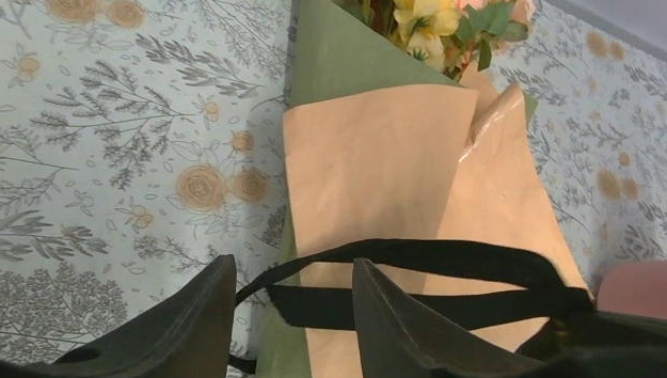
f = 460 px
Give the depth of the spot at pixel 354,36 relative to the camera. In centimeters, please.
The depth is 39.3cm.
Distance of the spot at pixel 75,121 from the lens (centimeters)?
That's 33.5cm.
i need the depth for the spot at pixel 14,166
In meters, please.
I'd estimate 0.309m.
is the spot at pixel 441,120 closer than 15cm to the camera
No
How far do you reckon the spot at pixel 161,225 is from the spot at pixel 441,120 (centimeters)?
About 22.3cm, straight-line.
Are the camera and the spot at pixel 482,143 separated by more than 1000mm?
No
